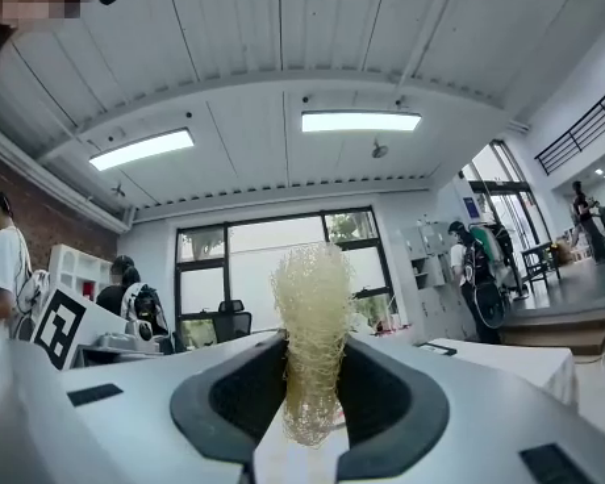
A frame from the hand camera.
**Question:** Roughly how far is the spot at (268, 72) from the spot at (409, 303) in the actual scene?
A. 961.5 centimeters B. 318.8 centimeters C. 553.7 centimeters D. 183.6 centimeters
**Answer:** B

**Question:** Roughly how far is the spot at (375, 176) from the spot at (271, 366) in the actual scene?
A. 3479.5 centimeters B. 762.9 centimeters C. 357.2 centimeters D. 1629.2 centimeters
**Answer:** C

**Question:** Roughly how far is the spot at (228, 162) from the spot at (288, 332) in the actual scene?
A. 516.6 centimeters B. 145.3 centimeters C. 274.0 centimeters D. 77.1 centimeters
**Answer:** C

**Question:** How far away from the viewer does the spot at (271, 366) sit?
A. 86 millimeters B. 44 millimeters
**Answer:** A

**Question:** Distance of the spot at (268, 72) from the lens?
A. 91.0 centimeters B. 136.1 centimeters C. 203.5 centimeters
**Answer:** B

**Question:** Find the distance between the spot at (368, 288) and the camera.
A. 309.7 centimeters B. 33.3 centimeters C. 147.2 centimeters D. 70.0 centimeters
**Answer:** A

